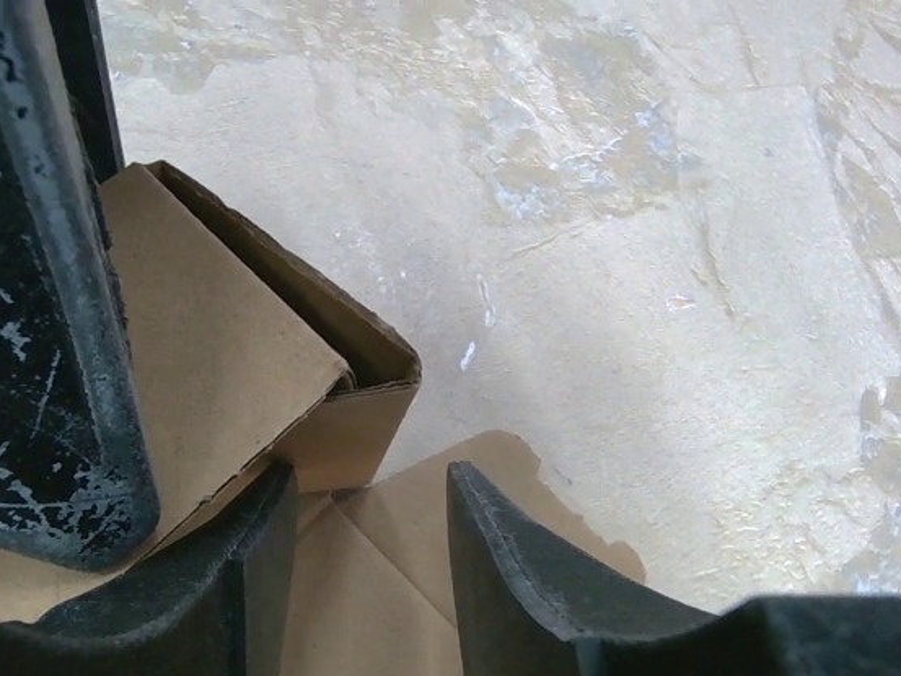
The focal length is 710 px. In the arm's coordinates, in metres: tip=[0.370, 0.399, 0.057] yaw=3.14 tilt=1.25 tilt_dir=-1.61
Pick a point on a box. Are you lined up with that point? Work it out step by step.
Box: at (279, 375)
Where the gripper would land if lowered straight down: (369, 474)
Error right in the image ≈ -0.018 m
Error up in the image ≈ 0.001 m
Image right, in the arm's axes = (cos(yaw), sin(yaw)) = (cos(3.14), sin(3.14)) = (-1.000, 0.002)
Image up, in the arm's axes = (-sin(yaw), cos(yaw)) = (-0.002, -1.000)
Move = error right × image right + error up × image up = -0.018 × (-1.000, 0.002) + 0.001 × (-0.002, -1.000) = (0.018, -0.001) m
Goal = tip + move = (0.370, 0.399) + (0.018, -0.001) = (0.388, 0.398) m
Length of the move = √(0.018² + (-0.001)²) = 0.018 m
Lined up (within 0.02 m)? 0.018 < 0.02, so yes
